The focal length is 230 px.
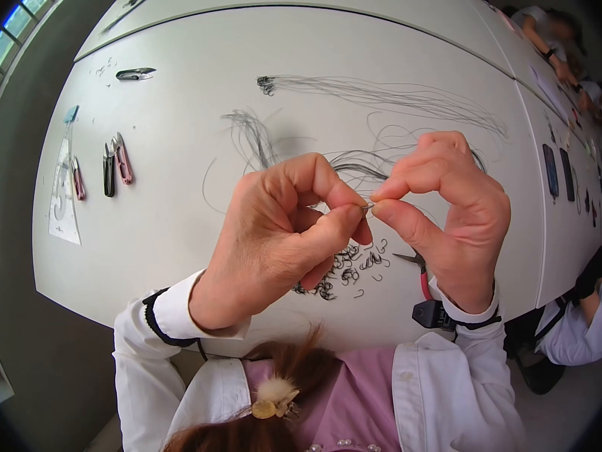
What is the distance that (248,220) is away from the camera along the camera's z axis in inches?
4.47

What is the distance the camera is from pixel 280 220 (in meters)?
0.121

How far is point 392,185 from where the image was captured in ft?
0.365

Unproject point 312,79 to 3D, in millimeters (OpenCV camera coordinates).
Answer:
(17, -209, 285)

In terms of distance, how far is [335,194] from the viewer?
0.403ft

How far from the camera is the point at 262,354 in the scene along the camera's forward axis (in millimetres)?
261

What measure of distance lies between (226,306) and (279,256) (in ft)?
0.128

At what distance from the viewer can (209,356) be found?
271 mm

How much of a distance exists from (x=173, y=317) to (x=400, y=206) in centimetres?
15.4

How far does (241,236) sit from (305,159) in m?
0.053

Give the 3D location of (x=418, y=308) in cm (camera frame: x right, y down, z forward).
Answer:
(13.6, 9.6, 23.2)

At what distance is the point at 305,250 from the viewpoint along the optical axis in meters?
0.110

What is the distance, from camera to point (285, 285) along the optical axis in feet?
0.379

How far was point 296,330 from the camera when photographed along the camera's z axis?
0.900ft

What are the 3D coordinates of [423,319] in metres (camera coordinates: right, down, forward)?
(0.139, 0.107, 0.223)
